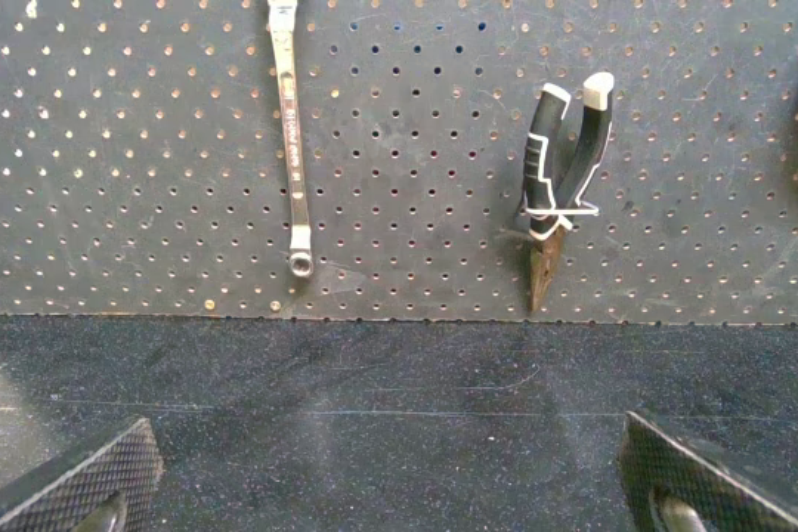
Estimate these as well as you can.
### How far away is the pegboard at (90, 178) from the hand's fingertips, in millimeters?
328 mm.

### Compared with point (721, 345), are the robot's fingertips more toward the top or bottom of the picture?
Bottom.

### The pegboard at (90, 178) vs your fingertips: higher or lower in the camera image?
Higher.

